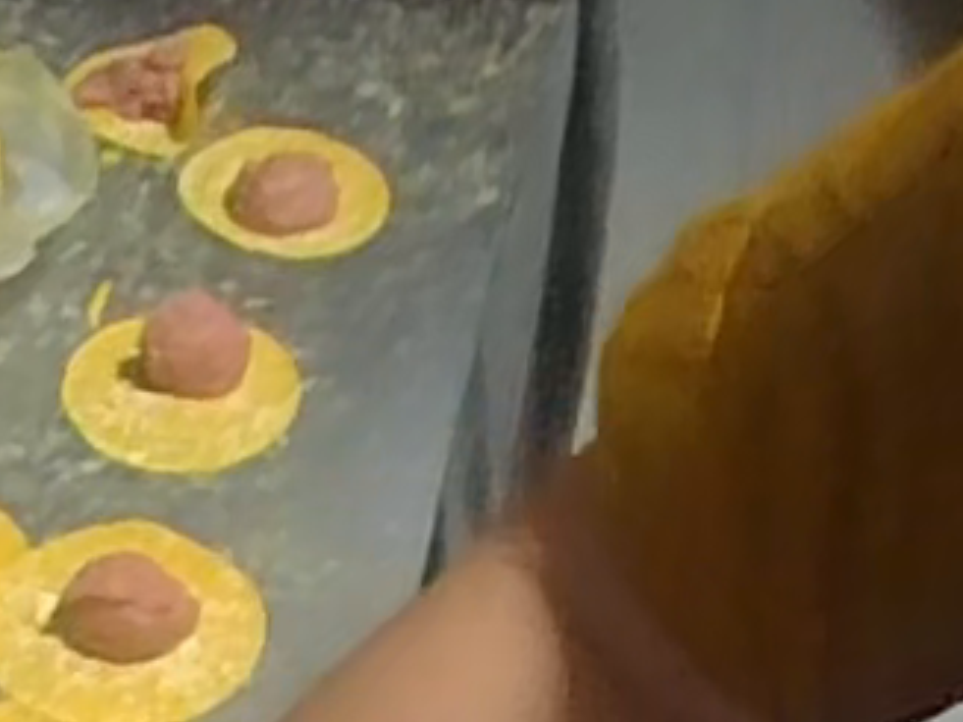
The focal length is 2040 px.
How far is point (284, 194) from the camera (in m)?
0.81
